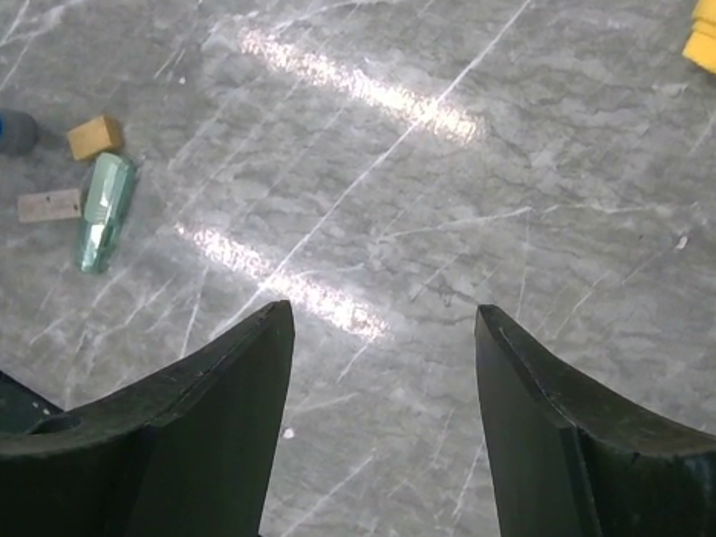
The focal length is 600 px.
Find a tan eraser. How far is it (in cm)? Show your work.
Location: (100, 136)
Opposite edges: (71, 146), (118, 128)
Span in pixels = √((118 - 71)² + (146 - 128)²) = 50 px
Actual span ≈ 3.6 cm
Depth = focal length × actual span / span in pixels = 600 × 3.6 / 50 = 43.2 cm
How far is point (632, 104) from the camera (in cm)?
33.1
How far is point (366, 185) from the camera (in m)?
0.37
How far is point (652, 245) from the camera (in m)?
0.33
